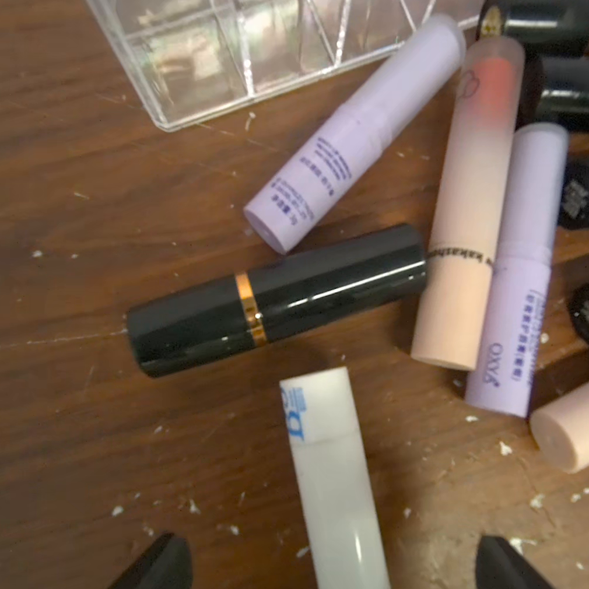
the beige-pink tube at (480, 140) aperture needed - 1.8 cm.
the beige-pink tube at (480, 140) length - 9.8 cm.
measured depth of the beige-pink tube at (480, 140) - 11.8 cm.
